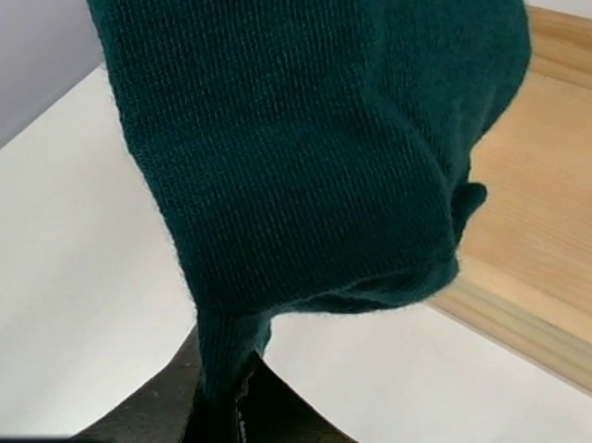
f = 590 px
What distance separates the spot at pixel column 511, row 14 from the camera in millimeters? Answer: 107 millimetres
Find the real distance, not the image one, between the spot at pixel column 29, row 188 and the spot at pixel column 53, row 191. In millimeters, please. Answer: 29 millimetres
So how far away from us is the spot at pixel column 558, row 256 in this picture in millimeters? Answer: 389 millimetres
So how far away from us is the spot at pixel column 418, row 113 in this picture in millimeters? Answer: 91 millimetres
